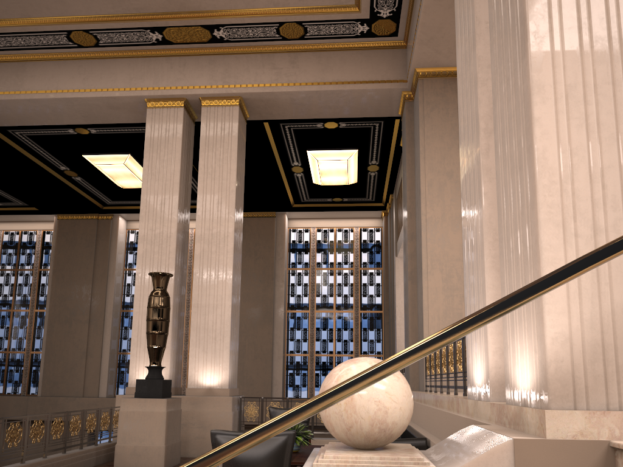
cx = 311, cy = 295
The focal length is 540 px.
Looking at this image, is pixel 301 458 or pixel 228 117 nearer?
pixel 301 458

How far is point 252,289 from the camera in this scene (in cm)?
1611

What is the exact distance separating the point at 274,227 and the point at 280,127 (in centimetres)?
530

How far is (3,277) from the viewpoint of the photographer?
17.5 metres

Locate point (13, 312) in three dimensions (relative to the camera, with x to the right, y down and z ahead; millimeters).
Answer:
(-9611, 556, 17263)

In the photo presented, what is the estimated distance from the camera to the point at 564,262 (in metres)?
2.51

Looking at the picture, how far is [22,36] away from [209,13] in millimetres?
3508

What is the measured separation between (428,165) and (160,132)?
4.88 metres

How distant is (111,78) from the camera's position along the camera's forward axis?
390 inches

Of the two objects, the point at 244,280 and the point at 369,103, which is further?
the point at 244,280

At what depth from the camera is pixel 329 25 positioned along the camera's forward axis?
30.1 ft

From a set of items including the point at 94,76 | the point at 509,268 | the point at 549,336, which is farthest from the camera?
the point at 94,76

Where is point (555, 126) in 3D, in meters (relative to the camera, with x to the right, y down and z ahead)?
(1.20, -0.82, 2.62)

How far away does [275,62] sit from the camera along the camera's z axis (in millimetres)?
9703

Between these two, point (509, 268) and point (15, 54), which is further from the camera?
point (15, 54)

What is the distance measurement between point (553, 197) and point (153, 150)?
8.58 meters

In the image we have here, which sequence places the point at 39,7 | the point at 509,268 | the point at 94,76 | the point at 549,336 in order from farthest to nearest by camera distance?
1. the point at 94,76
2. the point at 39,7
3. the point at 509,268
4. the point at 549,336

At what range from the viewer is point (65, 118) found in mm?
10691

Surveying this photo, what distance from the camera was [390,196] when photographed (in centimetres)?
1481

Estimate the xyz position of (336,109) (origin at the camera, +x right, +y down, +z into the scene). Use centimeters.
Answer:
(48, -353, 1022)

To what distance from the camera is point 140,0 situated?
8723mm

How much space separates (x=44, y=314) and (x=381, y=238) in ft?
36.1

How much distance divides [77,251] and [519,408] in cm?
1641
